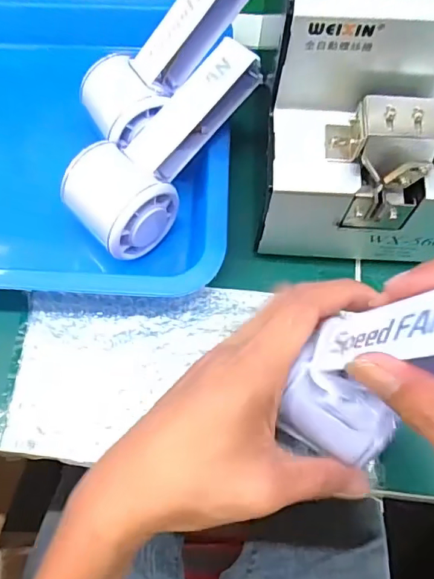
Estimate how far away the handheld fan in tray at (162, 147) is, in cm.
31.7
